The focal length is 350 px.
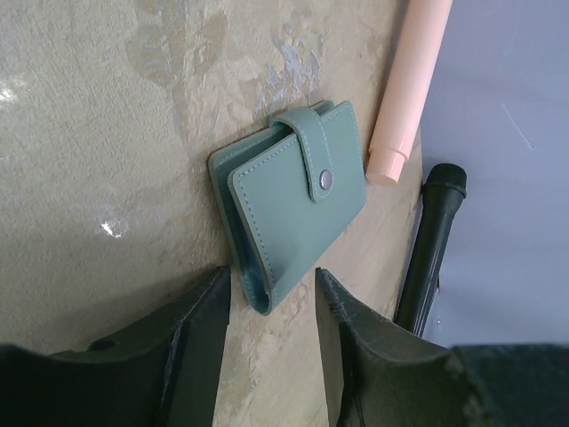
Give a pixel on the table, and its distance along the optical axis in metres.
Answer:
(107,133), 0.103 metres

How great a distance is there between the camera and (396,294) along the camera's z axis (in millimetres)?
390

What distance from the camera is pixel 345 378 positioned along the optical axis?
71 mm

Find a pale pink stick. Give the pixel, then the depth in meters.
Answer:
(404, 89), 0.260 meters

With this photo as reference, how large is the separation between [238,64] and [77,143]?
0.246 ft

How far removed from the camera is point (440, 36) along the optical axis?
275mm

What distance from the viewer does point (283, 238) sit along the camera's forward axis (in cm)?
15.3

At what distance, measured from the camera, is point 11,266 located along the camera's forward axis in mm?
87

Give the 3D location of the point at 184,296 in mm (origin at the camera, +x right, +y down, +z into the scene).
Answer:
(-32, 25, 106)

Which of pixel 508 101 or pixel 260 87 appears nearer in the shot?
pixel 260 87

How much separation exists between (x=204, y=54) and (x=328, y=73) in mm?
98

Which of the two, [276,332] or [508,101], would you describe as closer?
[276,332]

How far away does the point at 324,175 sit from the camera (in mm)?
169

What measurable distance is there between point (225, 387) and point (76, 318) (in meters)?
0.085

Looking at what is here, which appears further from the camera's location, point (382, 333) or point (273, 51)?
point (273, 51)

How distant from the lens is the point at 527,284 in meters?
0.474

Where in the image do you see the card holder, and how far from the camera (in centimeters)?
[293, 205], 15.7 centimeters

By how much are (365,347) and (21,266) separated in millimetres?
88

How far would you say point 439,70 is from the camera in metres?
0.364

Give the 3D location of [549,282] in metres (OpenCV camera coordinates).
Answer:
(0.345, 0.088, 0.455)
